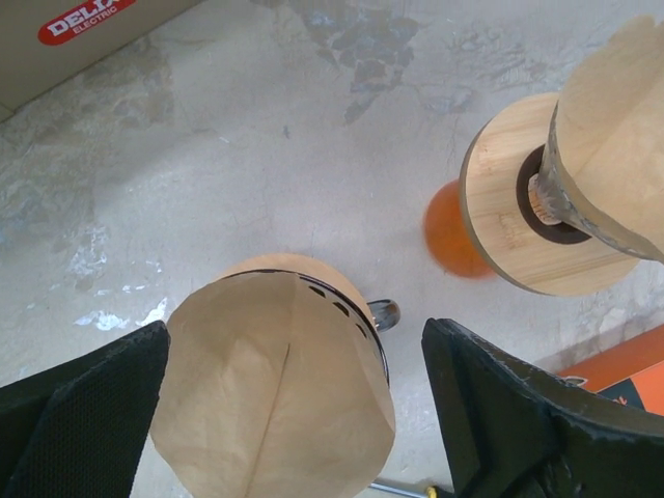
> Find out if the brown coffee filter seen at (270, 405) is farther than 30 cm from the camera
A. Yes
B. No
B
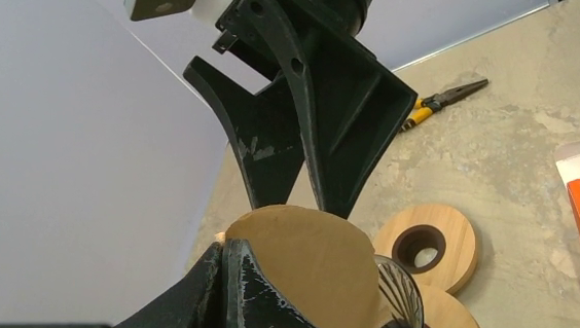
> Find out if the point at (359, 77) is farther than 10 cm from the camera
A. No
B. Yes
B
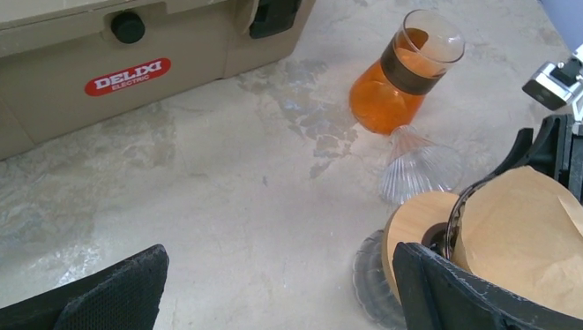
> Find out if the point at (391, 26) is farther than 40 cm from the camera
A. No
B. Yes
B
